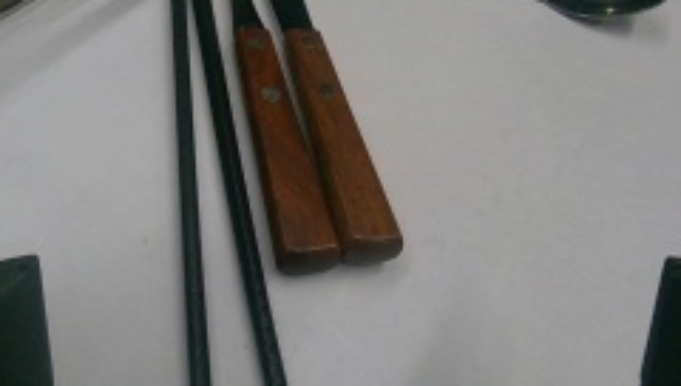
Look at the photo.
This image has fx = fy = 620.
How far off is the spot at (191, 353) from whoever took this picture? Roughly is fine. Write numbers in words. One hundred thirty-eight millimetres
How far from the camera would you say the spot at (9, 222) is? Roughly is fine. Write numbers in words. One hundred fifty-four millimetres
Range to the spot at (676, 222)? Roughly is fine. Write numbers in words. Two hundred five millimetres
